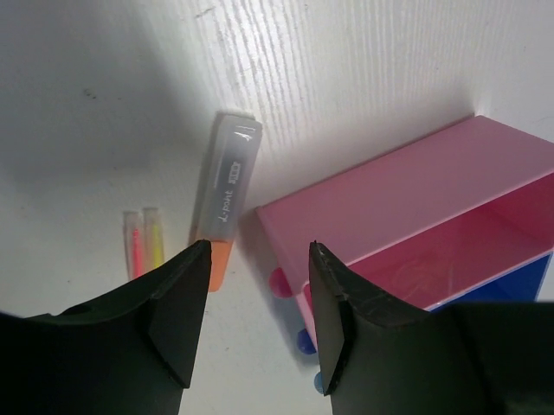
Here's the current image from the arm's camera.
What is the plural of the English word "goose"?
The plural of "goose" is "geese".
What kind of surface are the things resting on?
A pale, wood-grained surface
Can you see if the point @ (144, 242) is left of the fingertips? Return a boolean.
True
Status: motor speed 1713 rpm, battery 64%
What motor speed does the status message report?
The motor speed is reported as 1713 rpm.
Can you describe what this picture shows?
A black two-fingered gripper is over a pale surface with a grey and orange stick-shaped object, two small tubes coloured pink and yellow, and a pink and blue open container with round knobs.
